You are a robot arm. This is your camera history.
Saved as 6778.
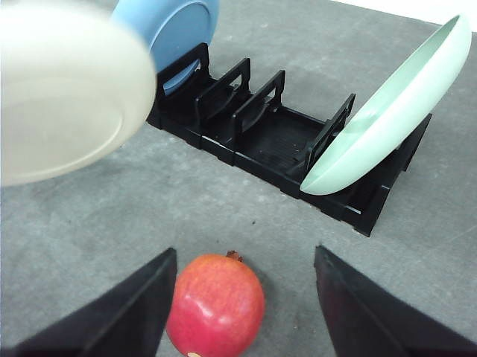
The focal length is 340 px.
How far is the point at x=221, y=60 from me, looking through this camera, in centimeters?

56.9 cm

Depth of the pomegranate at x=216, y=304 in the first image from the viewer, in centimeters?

24.0 cm

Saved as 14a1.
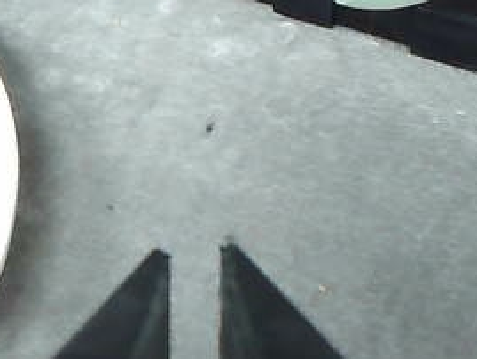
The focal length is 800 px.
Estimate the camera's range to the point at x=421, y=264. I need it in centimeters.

24.9 cm

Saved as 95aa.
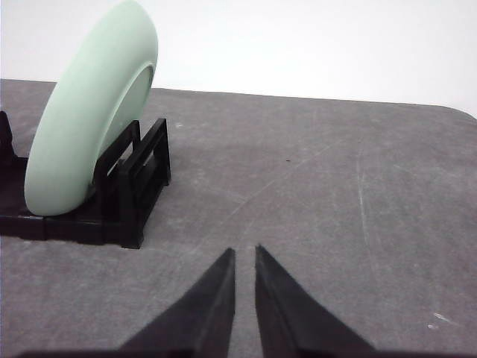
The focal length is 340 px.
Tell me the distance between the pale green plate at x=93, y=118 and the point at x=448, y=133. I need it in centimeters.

56.6 cm

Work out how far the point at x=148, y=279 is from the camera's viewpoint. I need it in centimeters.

27.1 cm

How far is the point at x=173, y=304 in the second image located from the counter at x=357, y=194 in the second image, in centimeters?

6.8 cm

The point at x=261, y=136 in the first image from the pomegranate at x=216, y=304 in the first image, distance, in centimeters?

24.4 cm

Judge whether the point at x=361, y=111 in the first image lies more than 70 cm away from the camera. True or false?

false

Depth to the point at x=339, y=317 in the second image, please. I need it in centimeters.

24.6 cm

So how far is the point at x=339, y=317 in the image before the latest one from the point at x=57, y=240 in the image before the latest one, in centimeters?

9.5 cm

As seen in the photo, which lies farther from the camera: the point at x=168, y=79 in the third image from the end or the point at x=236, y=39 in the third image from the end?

the point at x=236, y=39 in the third image from the end

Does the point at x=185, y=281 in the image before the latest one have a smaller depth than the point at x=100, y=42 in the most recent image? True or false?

false

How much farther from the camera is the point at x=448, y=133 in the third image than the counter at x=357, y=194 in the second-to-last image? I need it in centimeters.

31.3 cm

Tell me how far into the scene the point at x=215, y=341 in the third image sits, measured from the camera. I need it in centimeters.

7.9 cm

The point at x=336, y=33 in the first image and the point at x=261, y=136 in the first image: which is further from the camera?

the point at x=336, y=33 in the first image

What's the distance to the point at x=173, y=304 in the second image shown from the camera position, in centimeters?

25.4 cm

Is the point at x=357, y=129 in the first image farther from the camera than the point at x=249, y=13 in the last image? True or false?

false

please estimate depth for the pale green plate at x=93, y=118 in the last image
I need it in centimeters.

22.4 cm

